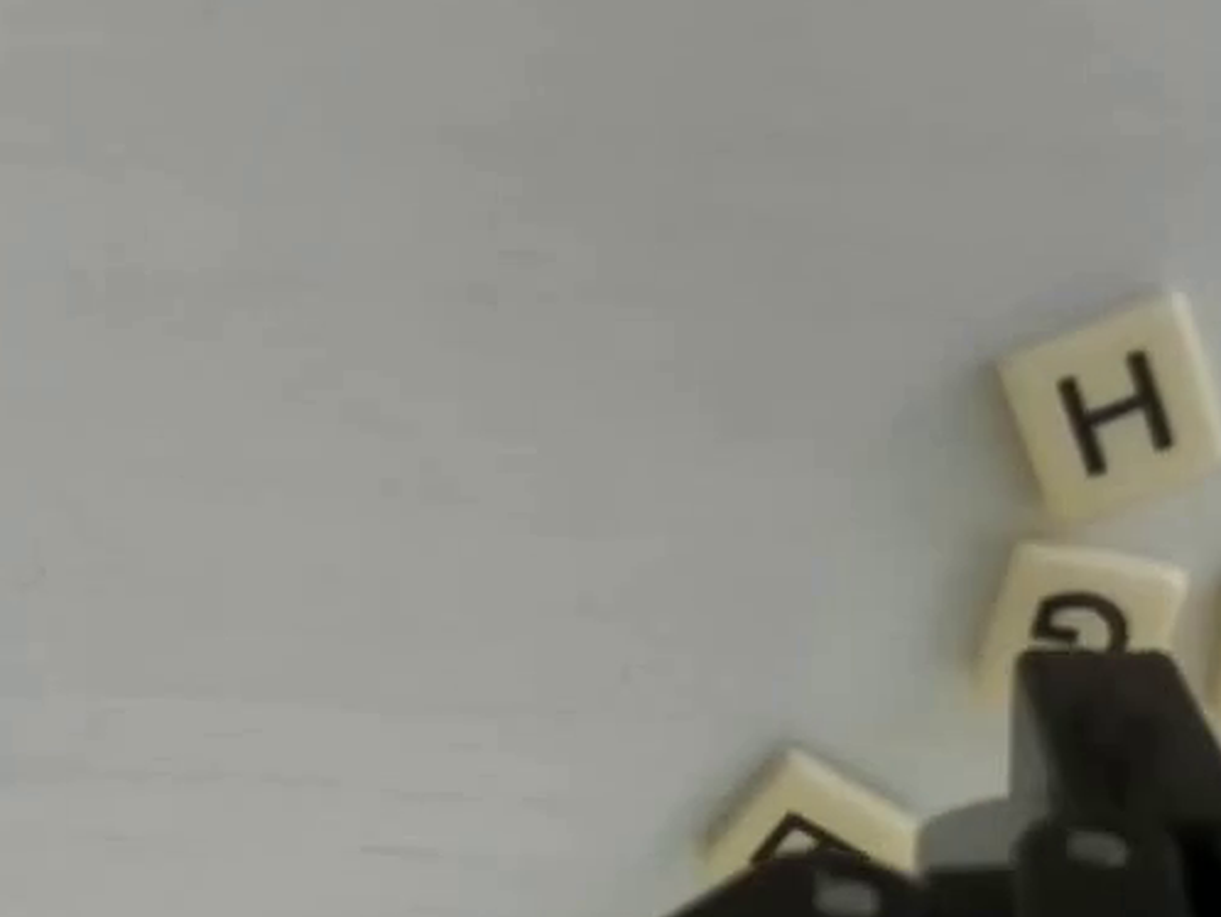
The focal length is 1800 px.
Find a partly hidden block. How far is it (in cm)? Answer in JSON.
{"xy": [810, 810], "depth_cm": 19.5}
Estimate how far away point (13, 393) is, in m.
0.174
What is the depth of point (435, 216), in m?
0.167
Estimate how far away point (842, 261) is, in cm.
17.1
